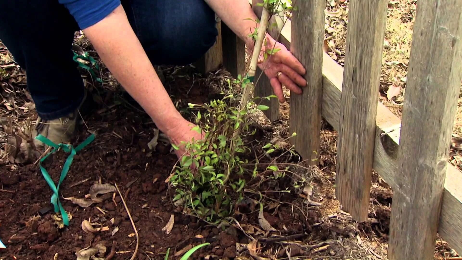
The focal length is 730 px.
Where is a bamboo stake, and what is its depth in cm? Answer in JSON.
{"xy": [255, 58], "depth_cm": 138.1}
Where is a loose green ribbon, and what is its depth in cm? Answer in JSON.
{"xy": [63, 172], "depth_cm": 156.7}
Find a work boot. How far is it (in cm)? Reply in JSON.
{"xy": [57, 128], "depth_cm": 166.0}
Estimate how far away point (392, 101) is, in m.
1.755
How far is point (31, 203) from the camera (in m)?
1.532
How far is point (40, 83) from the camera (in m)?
1.622
